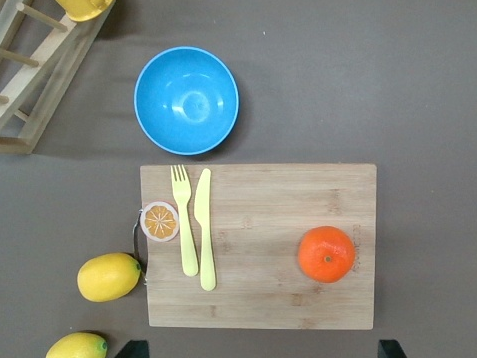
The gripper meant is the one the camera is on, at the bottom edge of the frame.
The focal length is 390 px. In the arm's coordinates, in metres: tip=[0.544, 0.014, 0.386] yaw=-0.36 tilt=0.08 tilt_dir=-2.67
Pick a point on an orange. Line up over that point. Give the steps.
Orange: pixel (327, 250)
Where the gripper would land: (297, 205)
Gap right in the image ≈ 0.039 m
Gap up in the image ≈ -0.049 m
Image right, in the arm's axes = (cos(yaw), sin(yaw)) = (cos(-0.36), sin(-0.36)) = (0.936, -0.352)
Image up, in the arm's axes = (-sin(yaw), cos(yaw)) = (0.352, 0.936)
Move = gap right · image right + gap up · image up = 0.039 · (0.936, -0.352) + (-0.049) · (0.352, 0.936) = (0.019, -0.060) m
New position = tip + move = (0.544, 0.014) + (0.019, -0.060) = (0.563, -0.046) m
Distance to move = √(0.019² + (-0.060)²) = 0.063 m
Lined up before moving (within 0.02 m)? 0.063 ≥ 0.02, so no
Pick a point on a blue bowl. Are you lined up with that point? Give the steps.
Blue bowl: pixel (187, 97)
Where the gripper would land: (297, 205)
Gap right in the image ≈ -0.147 m
Gap up in the image ≈ 0.151 m
Image right, in the arm's axes = (cos(yaw), sin(yaw)) = (cos(-0.36), sin(-0.36)) = (0.936, -0.352)
Image up, in the arm's axes = (-sin(yaw), cos(yaw)) = (0.352, 0.936)
Move = gap right · image right + gap up · image up = -0.147 · (0.936, -0.352) + 0.151 · (0.352, 0.936) = (-0.084, 0.193) m
New position = tip + move = (0.544, 0.014) + (-0.084, 0.193) = (0.460, 0.207) m
Distance to move = √((-0.084)² + 0.193²) = 0.210 m
Lined up (within 0.02 m)? 0.210 ≥ 0.02, so no
